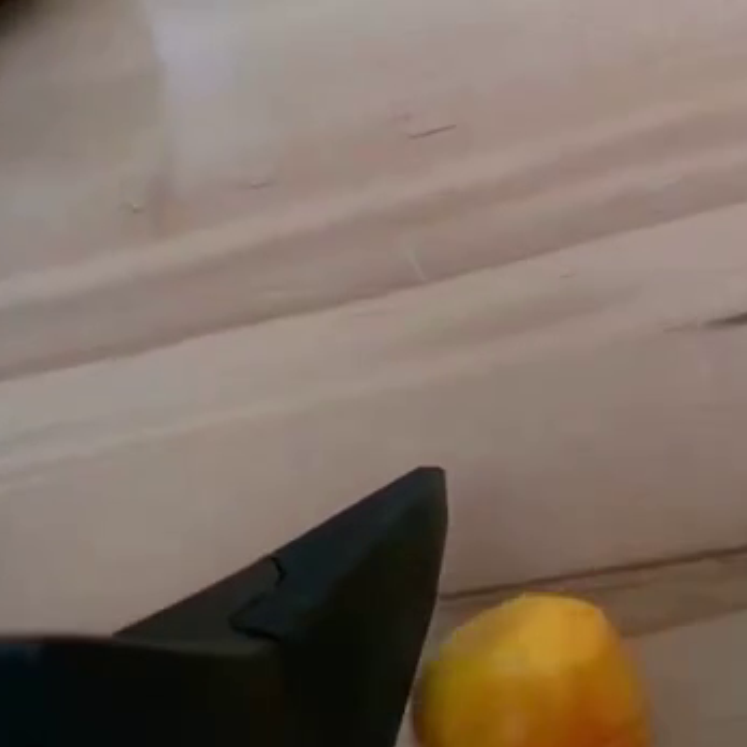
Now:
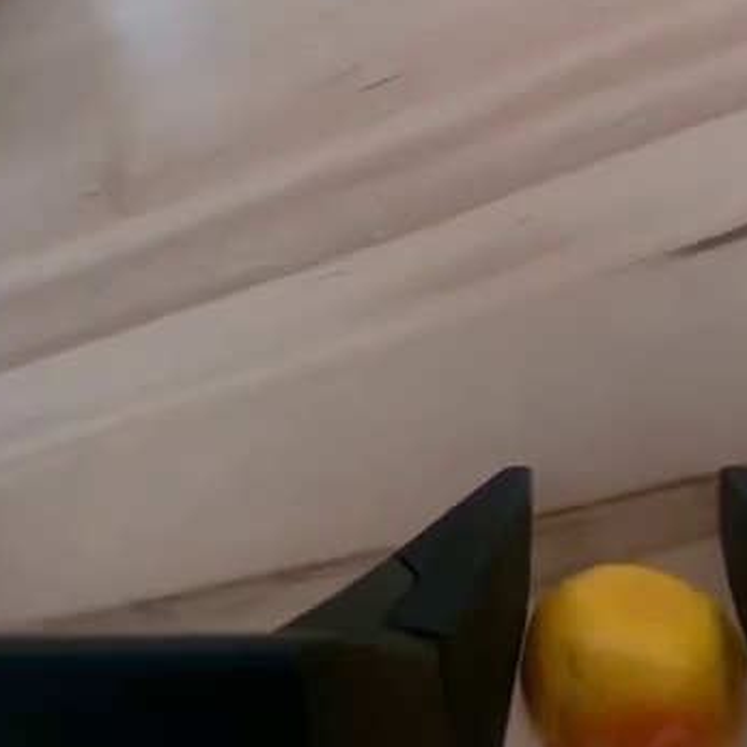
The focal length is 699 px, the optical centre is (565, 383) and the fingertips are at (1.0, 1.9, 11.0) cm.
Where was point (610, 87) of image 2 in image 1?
[657, 158]
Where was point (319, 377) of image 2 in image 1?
[339, 414]
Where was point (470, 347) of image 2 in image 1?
[495, 398]
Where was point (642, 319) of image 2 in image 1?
[672, 387]
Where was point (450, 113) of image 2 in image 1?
[500, 167]
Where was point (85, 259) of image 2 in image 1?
[114, 275]
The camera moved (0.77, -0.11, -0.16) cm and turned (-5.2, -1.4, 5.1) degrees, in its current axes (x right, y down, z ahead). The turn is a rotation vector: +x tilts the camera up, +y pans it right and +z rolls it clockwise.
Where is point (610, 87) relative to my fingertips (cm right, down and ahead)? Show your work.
In image 1: (657, 158)
Lens distortion: small
Without the rotation = (657, 158) rotated by (5.2, 1.4, -5.1) degrees = (654, 76)
Parallax in x = 654 - 610 = 44 px
Pixels from centre = 654 - 565 = 89 px
Depth = (focal length * move right - pixels from centre * move ahead) / parallax = (699 * 0.77 - 89 * (-0.16)) / 44 = (538.23 - (-14.24)) / 44 = 552.47 / 44 = 12.6 cm
Right of the camera = (x - centre x) * depth / focal length = (610 - 565) * 12.6 / 699 = 0.8 cm
Down from the camera = (y - centre y) * depth / focal length = (87 - 383) * 12.6 / 699 = -5.3 cm
From the fingertips = (right, down, depth) - fingertips = (0.8, -5.3, 12.6) - (1.0, 1.9, 11.0) = (-0.2, -7.2, 1.6) cm
Between the fingers? no
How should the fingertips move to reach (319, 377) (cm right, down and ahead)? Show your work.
In image 1: (339, 414)
Lens distortion: small
Without the rotation = (339, 414) rotated by (5.2, 1.4, -5.1) degrees = (359, 370)
Parallax in x = 359 - 319 = 40 px
Pixels from centre = 359 - 565 = -206 px
Depth = (focal length * move right - pixels from centre * move ahead) / parallax = (699 * 0.77 - (-206) * (-0.16)) / 40 = (538.23 - 32.96) / 40 = 505.27 / 40 = 12.6 cm
Right of the camera = (x - centre x) * depth / focal length = (319 - 565) * 12.6 / 699 = -4.4 cm
Down from the camera = (y - centre y) * depth / focal length = (377 - 383) * 12.6 / 699 = -0.1 cm
From the fingertips = (right, down, depth) - fingertips = (-4.4, -0.1, 12.6) - (1.0, 1.9, 11.0) = (-5.4, -2.0, 1.6) cm
Between the fingers? no
